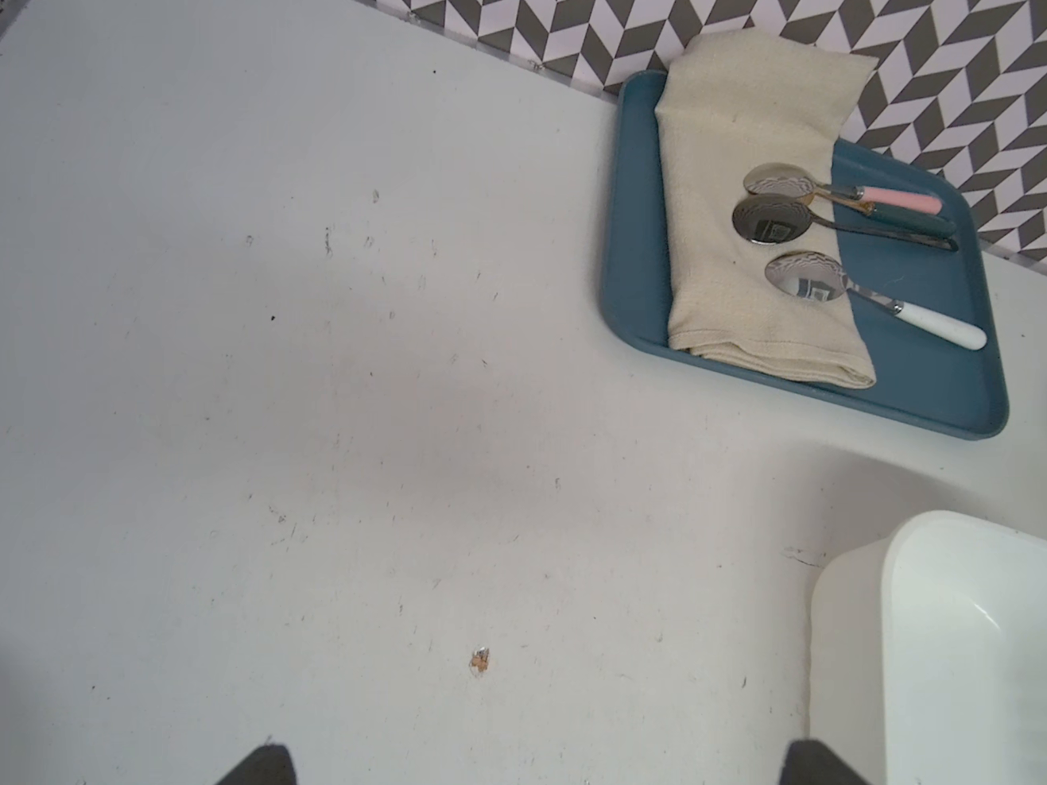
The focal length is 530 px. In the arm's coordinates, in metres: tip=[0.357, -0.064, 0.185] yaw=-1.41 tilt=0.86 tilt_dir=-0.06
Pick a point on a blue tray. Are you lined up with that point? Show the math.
Blue tray: pixel (941, 388)
Going straight down, the gripper lands at: (403, 686)
Gap right in the image ≈ 0.378 m
Gap up in the image ≈ 0.183 m
Image right, in the arm's axes = (cos(yaw), sin(yaw)) = (cos(-1.41), sin(-1.41)) = (0.160, -0.987)
Image up, in the arm's axes = (-sin(yaw), cos(yaw)) = (0.987, 0.160)
Move = gap right × image right + gap up × image up = 0.378 × (0.160, -0.987) + 0.183 × (0.987, 0.160) = (0.241, -0.344) m
Target = tip + move = (0.357, -0.064) + (0.241, -0.344) = (0.598, -0.408) m
Length of the move = √(0.241² + (-0.344)²) = 0.420 m
Lined up (within 0.02 m)? 0.420 ≥ 0.02, so no
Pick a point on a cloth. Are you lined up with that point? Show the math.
Cloth: pixel (756, 103)
Going straight down, the gripper lands at: (403, 686)
Gap right in the image ≈ 0.230 m
Gap up in the image ≈ 0.365 m
Image right, in the arm's axes = (cos(yaw), sin(yaw)) = (cos(-1.41), sin(-1.41)) = (0.160, -0.987)
Image up, in the arm's axes = (-sin(yaw), cos(yaw)) = (0.987, 0.160)
Move = gap right × image right + gap up × image up = 0.230 × (0.160, -0.987) + 0.365 × (0.987, 0.160) = (0.397, -0.169) m
Target = tip + move = (0.357, -0.064) + (0.397, -0.169) = (0.754, -0.233) m
Length of the move = √(0.397² + (-0.169)²) = 0.431 m
Lined up (within 0.02 m)? 0.431 ≥ 0.02, so no
